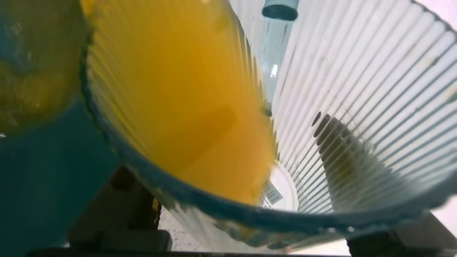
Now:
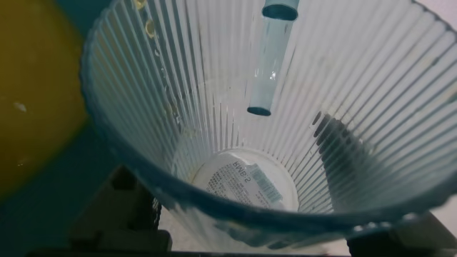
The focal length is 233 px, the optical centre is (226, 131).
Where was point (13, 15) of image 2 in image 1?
out of view
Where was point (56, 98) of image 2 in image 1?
[58, 67]
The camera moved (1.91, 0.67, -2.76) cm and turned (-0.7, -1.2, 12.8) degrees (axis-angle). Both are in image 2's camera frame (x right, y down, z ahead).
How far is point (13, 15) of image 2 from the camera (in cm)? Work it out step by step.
In image 1: out of view, so can't triangulate
Estimated depth: about 17.0 cm
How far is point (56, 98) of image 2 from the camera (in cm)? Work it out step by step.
In image 1: (58, 67)
Lens distortion: small
Corrected for the turn = (58, 67) rotated by (0.7, 1.2, -12.8) degrees = (55, 103)
Shift in y = 103 - 98 = 5 px, too small to triangulate
Estimated depth: about 18.6 cm
